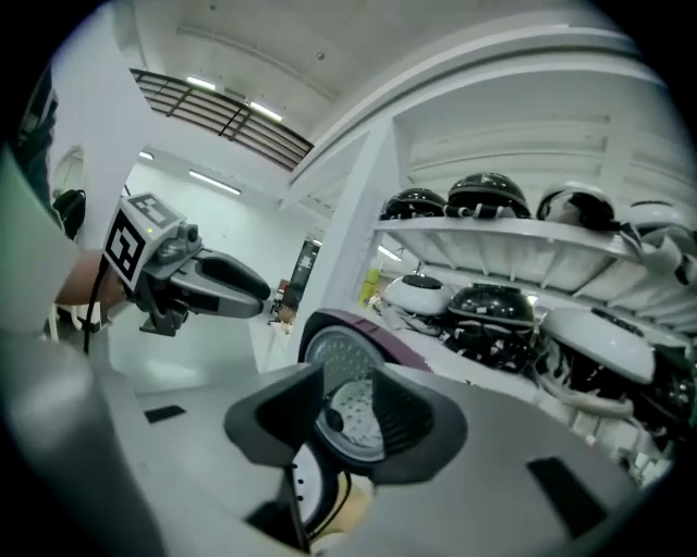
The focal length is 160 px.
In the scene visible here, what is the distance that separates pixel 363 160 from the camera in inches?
34.29

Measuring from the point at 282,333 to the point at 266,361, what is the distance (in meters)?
0.586

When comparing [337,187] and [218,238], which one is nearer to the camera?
[337,187]

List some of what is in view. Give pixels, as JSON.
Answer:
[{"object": "lid", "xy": [345, 374]}]

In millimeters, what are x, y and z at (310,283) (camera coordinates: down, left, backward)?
(16, 215, -895)

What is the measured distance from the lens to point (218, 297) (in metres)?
0.136

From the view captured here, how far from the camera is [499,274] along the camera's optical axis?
74.0cm

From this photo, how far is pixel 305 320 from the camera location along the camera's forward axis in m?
0.832

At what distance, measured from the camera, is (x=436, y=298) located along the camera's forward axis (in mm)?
566

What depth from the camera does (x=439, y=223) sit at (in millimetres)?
531

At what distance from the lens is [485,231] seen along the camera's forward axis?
0.410 m

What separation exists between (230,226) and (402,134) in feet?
12.779

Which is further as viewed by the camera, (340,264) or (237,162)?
(237,162)

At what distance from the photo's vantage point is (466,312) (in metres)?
0.408

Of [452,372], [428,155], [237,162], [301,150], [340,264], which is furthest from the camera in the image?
[301,150]

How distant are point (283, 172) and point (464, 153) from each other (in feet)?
9.774

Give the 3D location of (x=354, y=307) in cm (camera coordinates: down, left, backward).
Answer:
(12.3, -2.1, -74.6)

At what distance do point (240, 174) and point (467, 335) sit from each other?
4.012 meters
